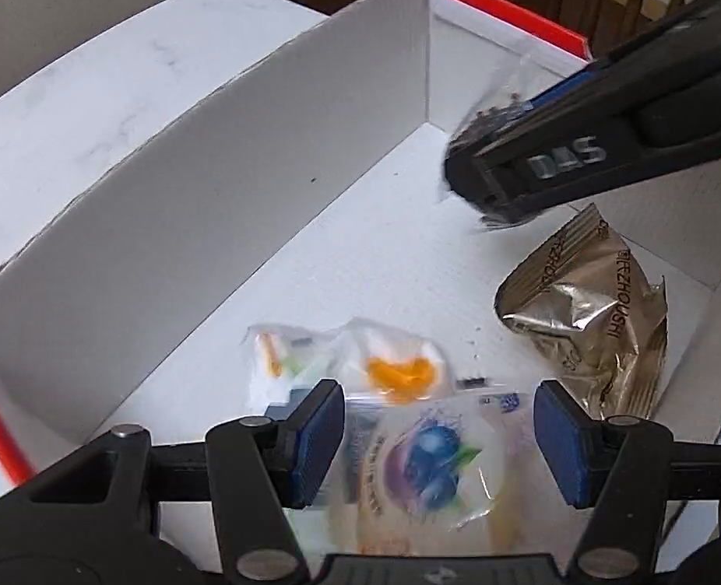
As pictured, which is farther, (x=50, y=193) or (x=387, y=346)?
(x=50, y=193)

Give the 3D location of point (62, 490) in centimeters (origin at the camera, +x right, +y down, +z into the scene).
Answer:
(-4.9, 3.2, 8.1)

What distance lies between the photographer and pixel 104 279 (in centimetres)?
22.0

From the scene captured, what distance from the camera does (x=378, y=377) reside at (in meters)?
0.22

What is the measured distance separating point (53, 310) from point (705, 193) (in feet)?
0.93

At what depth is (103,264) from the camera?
0.22 metres

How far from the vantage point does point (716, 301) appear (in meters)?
0.24

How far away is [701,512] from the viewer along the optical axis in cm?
21.5

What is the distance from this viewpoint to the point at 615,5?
164.3 cm

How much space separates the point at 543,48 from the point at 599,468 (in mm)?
208

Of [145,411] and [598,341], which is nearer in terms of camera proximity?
[598,341]

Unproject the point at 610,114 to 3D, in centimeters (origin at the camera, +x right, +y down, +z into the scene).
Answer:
(4.4, -3.2, 9.3)

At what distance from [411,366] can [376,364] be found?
0.01m

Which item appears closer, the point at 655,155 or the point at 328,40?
the point at 655,155

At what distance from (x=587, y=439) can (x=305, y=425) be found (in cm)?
5.5

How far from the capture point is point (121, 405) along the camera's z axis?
265 millimetres

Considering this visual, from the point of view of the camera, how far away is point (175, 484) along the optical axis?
96 millimetres

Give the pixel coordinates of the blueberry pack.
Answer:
(437,475)
